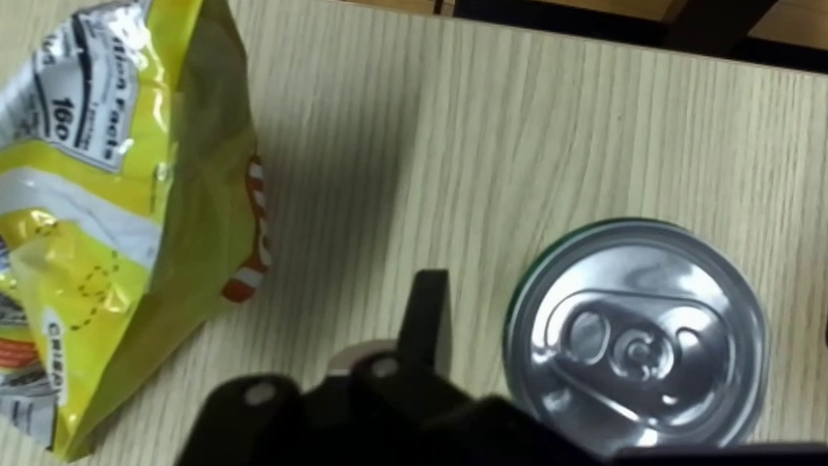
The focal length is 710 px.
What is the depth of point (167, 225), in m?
0.171
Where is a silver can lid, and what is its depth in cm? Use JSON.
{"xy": [636, 339], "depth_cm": 14.4}
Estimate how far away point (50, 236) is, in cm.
18.2
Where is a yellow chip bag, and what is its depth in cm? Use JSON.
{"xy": [96, 212], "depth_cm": 17.6}
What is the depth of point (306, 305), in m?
0.250
